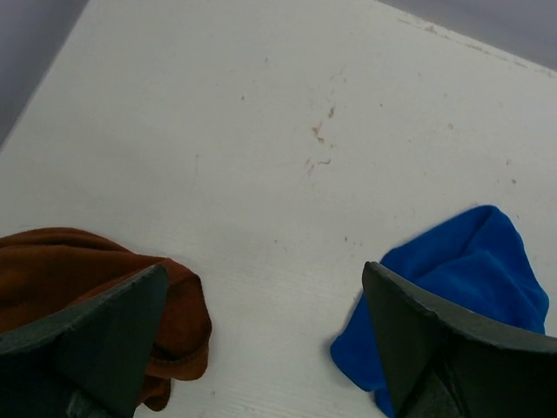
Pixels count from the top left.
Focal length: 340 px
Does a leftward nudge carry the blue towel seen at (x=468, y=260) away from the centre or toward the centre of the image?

Toward the centre.

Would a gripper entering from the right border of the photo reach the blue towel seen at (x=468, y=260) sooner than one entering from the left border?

Yes.

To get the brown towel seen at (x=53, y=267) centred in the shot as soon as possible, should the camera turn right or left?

Left.

